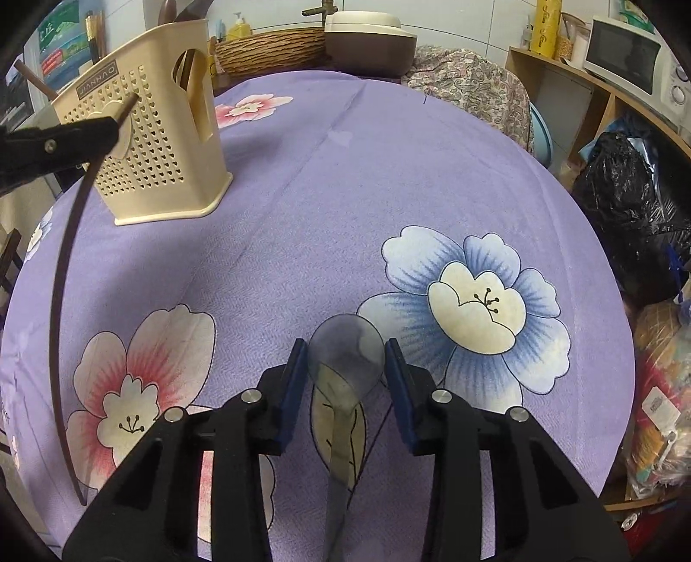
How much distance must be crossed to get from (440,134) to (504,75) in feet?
1.653

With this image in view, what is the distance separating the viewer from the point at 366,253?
0.546 ft

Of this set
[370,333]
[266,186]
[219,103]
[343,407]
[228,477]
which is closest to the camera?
[228,477]

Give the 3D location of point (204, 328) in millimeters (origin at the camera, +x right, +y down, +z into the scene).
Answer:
(-81, 28, 135)

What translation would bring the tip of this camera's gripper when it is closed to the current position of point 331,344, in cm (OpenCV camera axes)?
(-0.8, -0.3, 0.2)

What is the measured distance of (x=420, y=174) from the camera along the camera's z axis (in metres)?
0.220

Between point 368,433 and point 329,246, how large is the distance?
0.370 ft

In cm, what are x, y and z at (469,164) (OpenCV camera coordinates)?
(12.8, -11.9, 23.7)

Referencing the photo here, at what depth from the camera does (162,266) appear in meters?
0.161

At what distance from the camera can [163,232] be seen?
18.1 centimetres

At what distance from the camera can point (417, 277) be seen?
0.510 ft

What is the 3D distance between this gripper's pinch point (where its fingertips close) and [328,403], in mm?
28

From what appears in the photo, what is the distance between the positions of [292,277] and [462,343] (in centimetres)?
10.4

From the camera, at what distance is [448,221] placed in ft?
0.606

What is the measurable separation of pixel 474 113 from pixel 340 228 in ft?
2.118

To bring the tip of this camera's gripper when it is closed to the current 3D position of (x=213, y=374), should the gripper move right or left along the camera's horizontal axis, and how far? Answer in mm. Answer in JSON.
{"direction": "left", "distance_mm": 70}

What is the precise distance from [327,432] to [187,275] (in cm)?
13.1

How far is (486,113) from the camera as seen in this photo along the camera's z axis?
0.547 metres

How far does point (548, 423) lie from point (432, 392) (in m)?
0.096

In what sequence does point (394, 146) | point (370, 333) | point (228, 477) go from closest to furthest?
1. point (228, 477)
2. point (370, 333)
3. point (394, 146)

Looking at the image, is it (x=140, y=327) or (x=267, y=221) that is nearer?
(x=140, y=327)

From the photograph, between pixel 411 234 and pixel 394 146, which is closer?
pixel 411 234

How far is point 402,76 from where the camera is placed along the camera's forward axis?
0.539 meters

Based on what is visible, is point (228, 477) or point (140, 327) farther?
point (140, 327)

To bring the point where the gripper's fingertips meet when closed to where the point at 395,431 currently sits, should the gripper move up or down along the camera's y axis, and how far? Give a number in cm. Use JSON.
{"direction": "down", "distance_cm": 3.3}

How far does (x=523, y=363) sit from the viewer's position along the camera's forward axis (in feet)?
0.397

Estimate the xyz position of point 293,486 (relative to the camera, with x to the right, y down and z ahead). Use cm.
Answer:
(-2.4, 9.2, 9.0)
